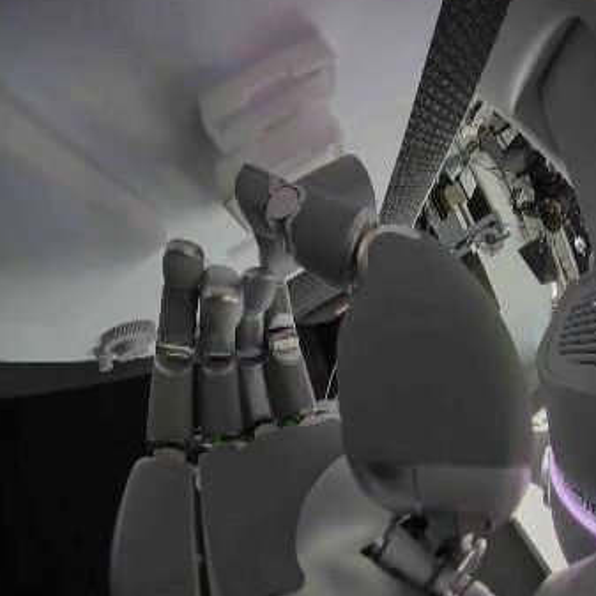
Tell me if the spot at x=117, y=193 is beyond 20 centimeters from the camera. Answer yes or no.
No.
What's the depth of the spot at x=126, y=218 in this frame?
Approx. 10.4 centimeters.
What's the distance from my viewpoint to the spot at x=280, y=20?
Approx. 6.1 centimeters.
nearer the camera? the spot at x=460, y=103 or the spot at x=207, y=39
The spot at x=207, y=39.
